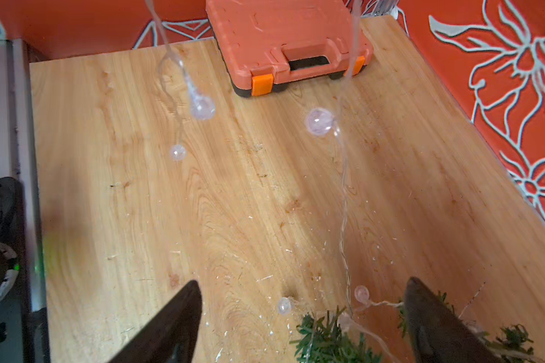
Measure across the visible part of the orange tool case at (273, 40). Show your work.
Real size ~ 24.0 cm
Opposite edges: (218, 45), (351, 34)
Size in the image = sqrt((351 - 218)**2 + (45 - 34)**2) = 133 px
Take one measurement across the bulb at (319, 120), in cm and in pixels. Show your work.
Real size ~ 5.3 cm
Opposite edges: (311, 133), (327, 109)
Size in the image = sqrt((327 - 311)**2 + (133 - 109)**2) = 29 px
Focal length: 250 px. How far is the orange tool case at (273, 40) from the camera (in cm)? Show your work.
Distance = focal length * real size / size in the image = 250 * 24.0 / 133 = 45.1 cm
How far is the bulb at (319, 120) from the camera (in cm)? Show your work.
Distance = focal length * real size / size in the image = 250 * 5.3 / 29 = 45.7 cm
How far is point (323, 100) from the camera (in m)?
0.469
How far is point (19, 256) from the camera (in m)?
0.273
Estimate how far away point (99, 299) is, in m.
0.276
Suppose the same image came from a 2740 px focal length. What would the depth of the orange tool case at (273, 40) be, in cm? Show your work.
Distance = focal length * real size / size in the image = 2740 * 24.0 / 133 = 494.4 cm
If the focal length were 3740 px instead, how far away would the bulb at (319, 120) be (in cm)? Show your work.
Distance = focal length * real size / size in the image = 3740 * 5.3 / 29 = 683.5 cm
